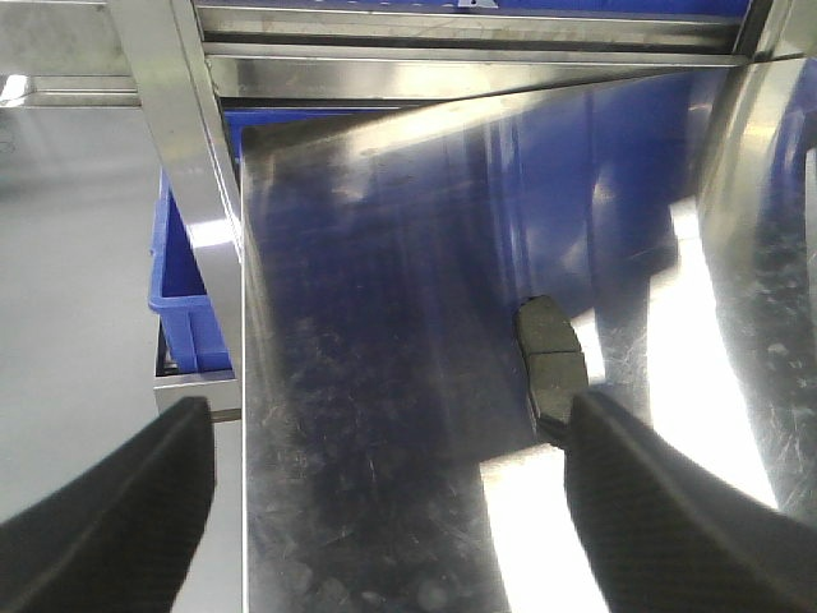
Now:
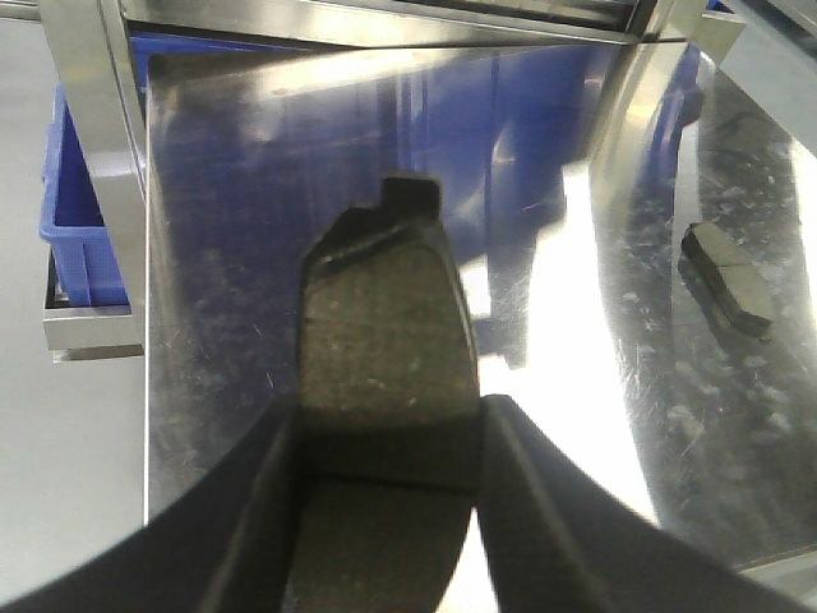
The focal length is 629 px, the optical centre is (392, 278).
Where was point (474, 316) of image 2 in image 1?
[591, 379]
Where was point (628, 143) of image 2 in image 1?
[747, 172]
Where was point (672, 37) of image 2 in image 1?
[787, 54]
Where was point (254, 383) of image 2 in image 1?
[354, 464]
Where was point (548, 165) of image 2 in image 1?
[656, 204]
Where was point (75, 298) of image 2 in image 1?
[183, 364]
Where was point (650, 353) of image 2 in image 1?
[809, 416]
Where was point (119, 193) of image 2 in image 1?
[218, 262]
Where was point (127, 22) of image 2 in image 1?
[219, 99]
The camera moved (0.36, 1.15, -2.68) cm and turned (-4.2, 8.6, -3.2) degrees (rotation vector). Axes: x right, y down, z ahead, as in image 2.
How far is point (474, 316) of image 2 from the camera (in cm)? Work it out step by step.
Match in image 1: (591, 379)
Lens distortion: small
Without the rotation = (591, 379) rotated by (4.2, -8.6, 3.2) degrees = (485, 337)
Shift in y = 337 - 316 = 21 px
Pixels from centre = 337 - 278 = 59 px
Depth = (focal length × move down - pixels from centre × move ahead) / shift = (629 × 1.15 - 59 × (-2.68)) / 21 = (723.35 - (-158.12)) / 21 = 881.47 / 21 = 42.0 cm
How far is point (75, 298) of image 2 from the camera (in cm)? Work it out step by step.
Match in image 1: (183, 364)
Lens distortion: small
Without the rotation = (183, 364) rotated by (4.2, -8.6, 3.2) degrees = (70, 306)
Shift in y = 306 - 298 = 8 px, too small to triangulate
Estimated depth ≈ 94.8 cm
